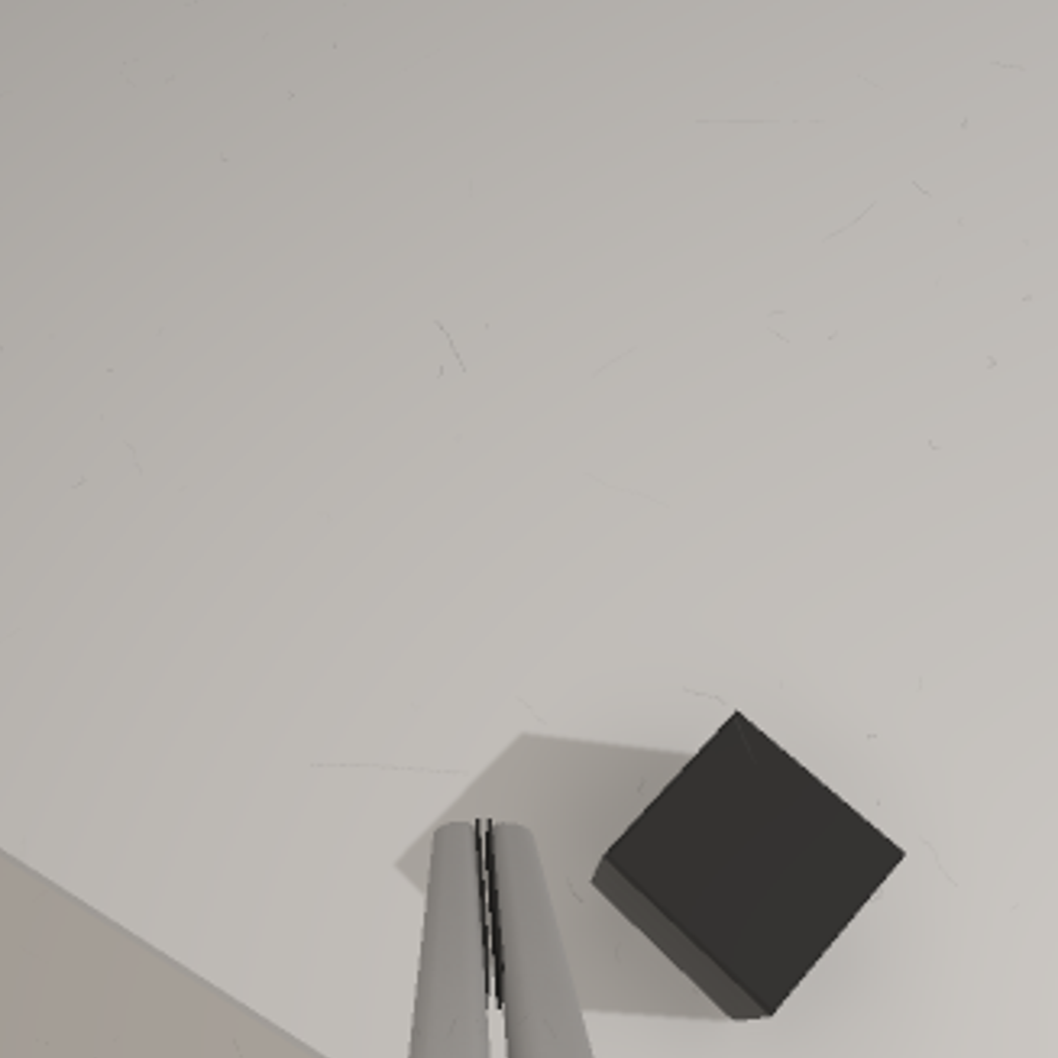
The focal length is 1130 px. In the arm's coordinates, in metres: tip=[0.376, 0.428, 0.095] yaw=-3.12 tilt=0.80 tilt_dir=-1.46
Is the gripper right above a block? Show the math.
Block: pixel (745, 871)
Spot straight below the gripper: (495, 921)
Error right in the image ≈ 0.054 m
Error up in the image ≈ 0.006 m
Image right, in the arm's axes = (cos(yaw), sin(yaw)) = (cos(-3.12), sin(-3.12)) = (-1.000, -0.022)
Image up, in the arm's axes = (-sin(yaw), cos(yaw)) = (0.022, -1.000)
Move = error right × image right + error up × image up = 0.054 × (-1.000, -0.022) + 0.006 × (0.022, -1.000) = (-0.054, -0.007) m
Target = tip + move = (0.376, 0.428) + (-0.054, -0.007) = (0.322, 0.421) m
Distance to move = √((-0.054)² + (-0.007)²) = 0.054 m
Lined up (within 0.02 m)? 0.054 ≥ 0.02, so no
